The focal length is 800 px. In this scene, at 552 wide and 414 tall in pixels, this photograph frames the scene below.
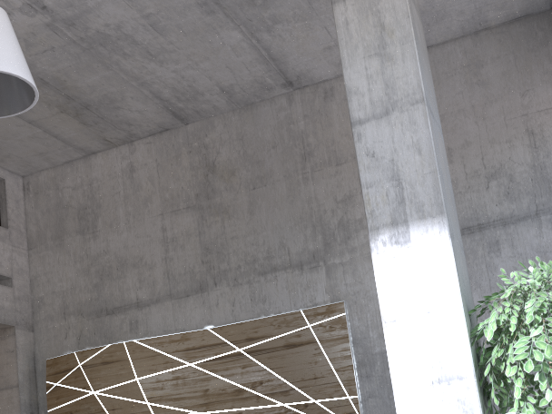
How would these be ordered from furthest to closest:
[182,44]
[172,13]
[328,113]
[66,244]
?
[66,244]
[328,113]
[182,44]
[172,13]

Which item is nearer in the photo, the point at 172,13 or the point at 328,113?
the point at 172,13

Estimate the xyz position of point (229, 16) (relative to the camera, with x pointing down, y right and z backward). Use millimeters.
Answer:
(-1595, -404, -7069)

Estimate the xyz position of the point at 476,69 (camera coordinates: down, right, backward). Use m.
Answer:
(-1.26, 1.87, -7.84)

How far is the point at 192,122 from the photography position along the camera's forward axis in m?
8.84

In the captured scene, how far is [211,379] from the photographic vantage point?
7870 mm

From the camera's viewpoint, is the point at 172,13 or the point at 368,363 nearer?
the point at 172,13

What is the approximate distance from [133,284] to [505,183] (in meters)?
3.95

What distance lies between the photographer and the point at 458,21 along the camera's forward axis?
25.2ft

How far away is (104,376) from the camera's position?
26.5 ft

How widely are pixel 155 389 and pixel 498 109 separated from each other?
428cm

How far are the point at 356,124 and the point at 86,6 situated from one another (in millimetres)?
3203

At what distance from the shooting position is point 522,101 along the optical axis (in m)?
7.59

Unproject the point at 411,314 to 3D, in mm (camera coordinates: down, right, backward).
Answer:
(540, 681, -3992)

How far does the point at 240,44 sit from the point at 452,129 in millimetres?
2139

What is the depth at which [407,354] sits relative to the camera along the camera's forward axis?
3.94 meters

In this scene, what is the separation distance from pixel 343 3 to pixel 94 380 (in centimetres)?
507

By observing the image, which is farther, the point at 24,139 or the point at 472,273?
the point at 24,139

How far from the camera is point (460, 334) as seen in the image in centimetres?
388

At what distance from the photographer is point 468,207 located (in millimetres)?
7506

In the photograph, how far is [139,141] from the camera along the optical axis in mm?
9054

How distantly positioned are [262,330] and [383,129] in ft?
13.1

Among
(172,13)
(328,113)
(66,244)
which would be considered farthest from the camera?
(66,244)
